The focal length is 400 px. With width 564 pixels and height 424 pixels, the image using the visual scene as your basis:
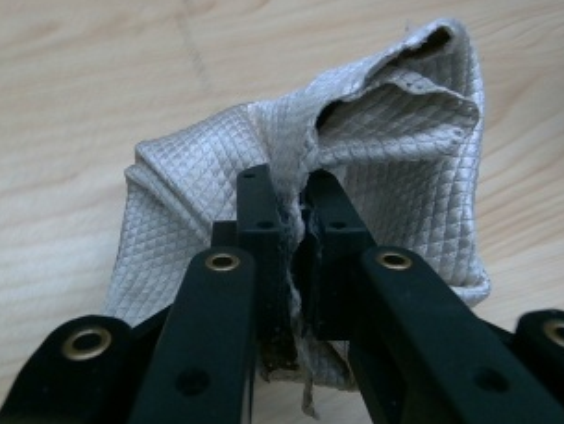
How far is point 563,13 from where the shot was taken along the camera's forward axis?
26.3 centimetres

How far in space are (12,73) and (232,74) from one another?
0.10 metres

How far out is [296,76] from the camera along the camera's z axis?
202mm

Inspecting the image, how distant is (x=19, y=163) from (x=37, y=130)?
18 mm

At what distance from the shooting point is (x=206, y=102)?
0.19 metres

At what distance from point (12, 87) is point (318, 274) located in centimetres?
17.3

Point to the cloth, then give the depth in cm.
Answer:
(398, 128), 10.3 cm

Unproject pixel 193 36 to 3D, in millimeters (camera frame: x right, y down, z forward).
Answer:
(-46, -92, 206)

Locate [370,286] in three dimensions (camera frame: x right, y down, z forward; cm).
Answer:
(1.6, 1.3, 7.2)

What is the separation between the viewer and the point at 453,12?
9.80 inches

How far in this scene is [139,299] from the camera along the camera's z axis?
104 mm

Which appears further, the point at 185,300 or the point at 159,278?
the point at 159,278

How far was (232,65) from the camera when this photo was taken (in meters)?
0.20

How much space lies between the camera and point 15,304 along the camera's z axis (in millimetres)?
131

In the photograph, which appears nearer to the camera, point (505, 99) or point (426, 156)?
point (426, 156)

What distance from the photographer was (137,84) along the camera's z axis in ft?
0.61

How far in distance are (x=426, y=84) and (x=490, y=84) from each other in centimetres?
14.8

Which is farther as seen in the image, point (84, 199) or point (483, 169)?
point (483, 169)
